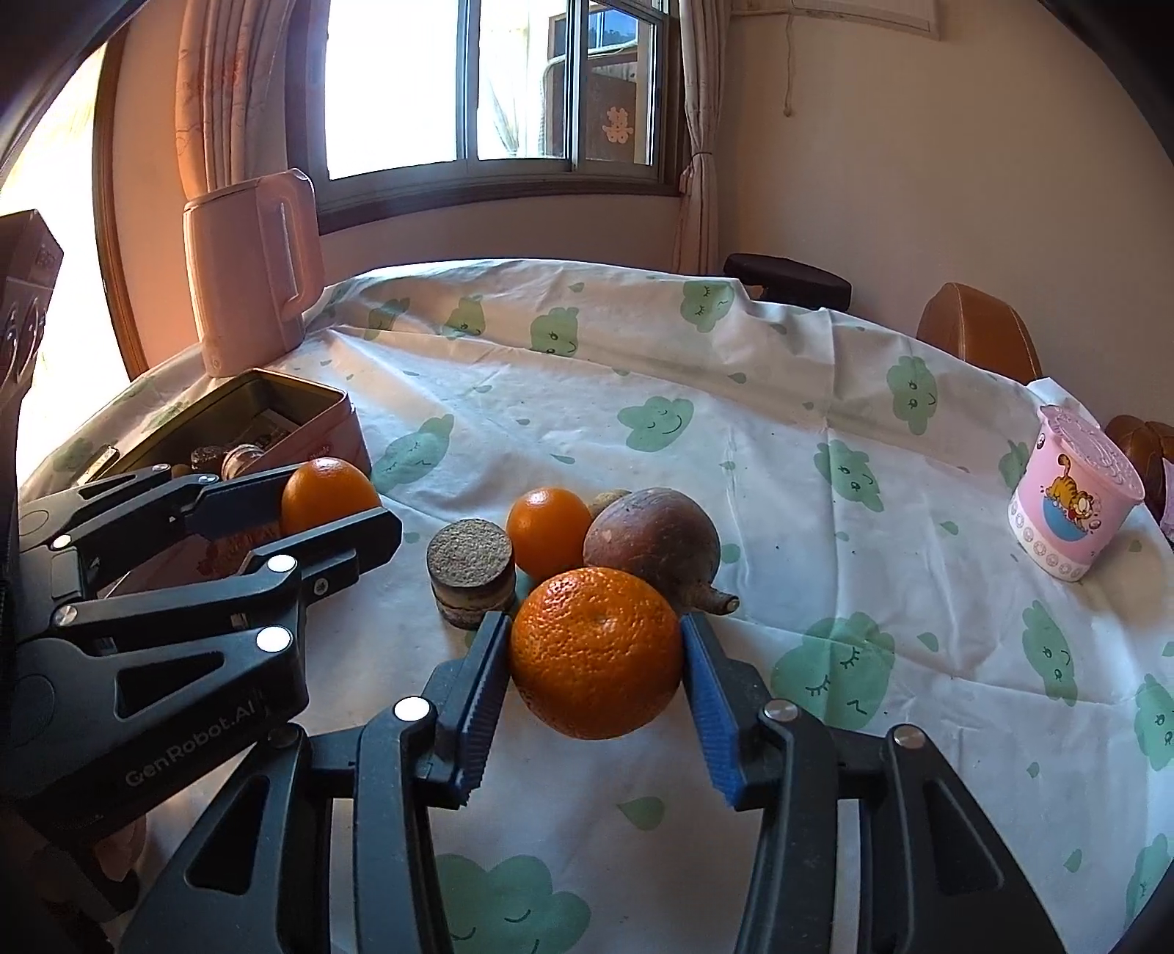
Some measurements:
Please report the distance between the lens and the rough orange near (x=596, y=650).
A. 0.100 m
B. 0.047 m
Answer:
A
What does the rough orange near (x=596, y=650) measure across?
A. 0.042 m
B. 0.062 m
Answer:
A
